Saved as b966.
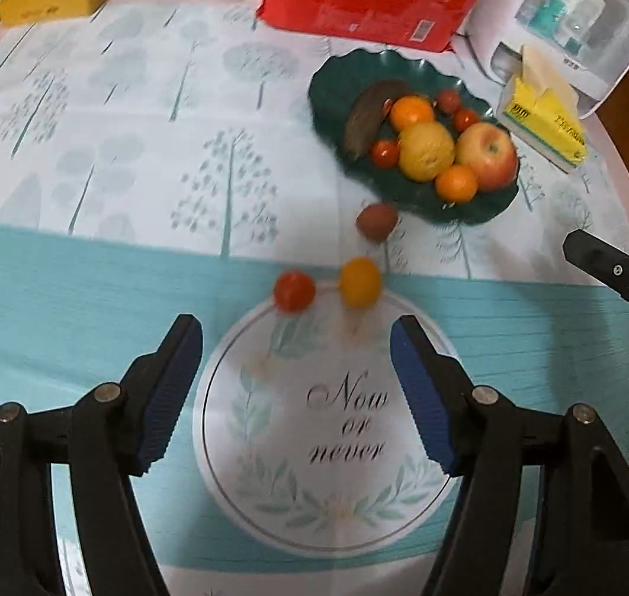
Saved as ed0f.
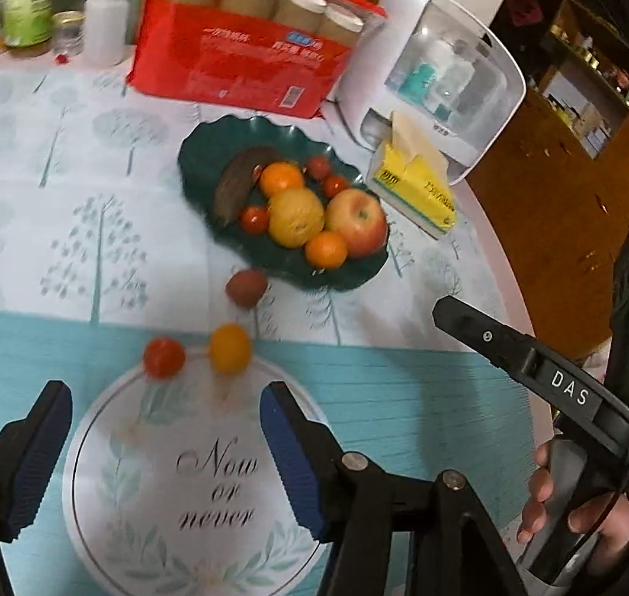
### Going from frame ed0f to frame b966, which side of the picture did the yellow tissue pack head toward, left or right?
Right

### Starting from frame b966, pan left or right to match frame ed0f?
Right

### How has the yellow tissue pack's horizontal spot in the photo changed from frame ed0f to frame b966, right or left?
Right

